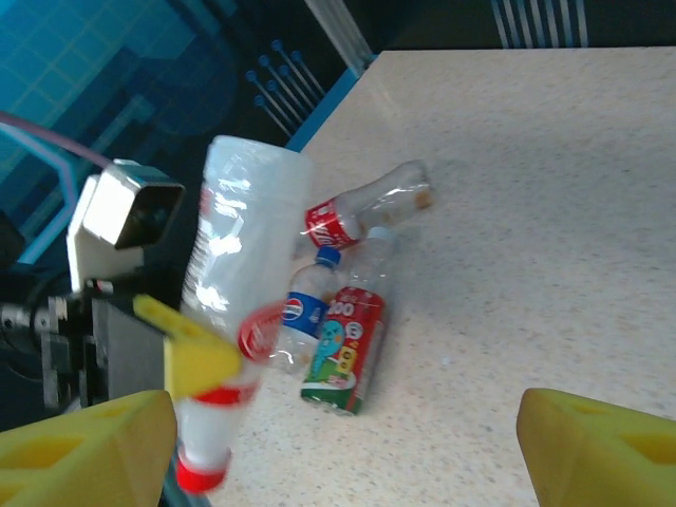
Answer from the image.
(1) For the blue cap seen at <327, 254>, what's the left/right correction for the gripper? [centimeters] Use a full sentence.
Solution: For the fingers to line up with the blue cap seen at <327, 254>, the hand should shift 1.7 centimeters left.
(2) Figure out the distance from the fingertips to the blue-capped bottle seen at <313, 285>. [centimeters] Reply in plain English.
Solution: Distance from the fingertips to the blue-capped bottle seen at <313, 285>: 39.0 centimeters.
(3) Work out how far the blue cap seen at <327, 254> is from the camera's viewpoint. [centimeters] Use a full sentence.
Solution: In camera coordinates, the blue cap seen at <327, 254> has a depth of 50.6 centimeters.
(4) Going 20 centimeters along the direction the fingers point: short of the tall bottle seen at <351, 337> still?
Solution: Yes.
